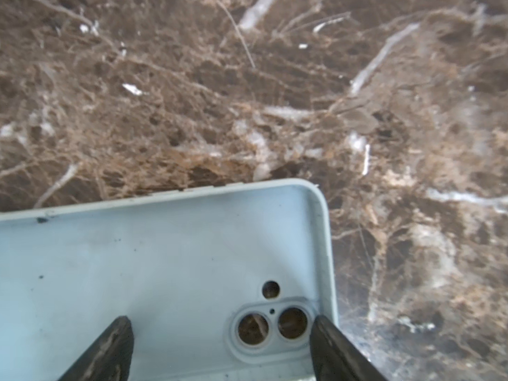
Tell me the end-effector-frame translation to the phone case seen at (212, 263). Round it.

left by 0.00 m, then up by 0.02 m, then forward by 0.02 m

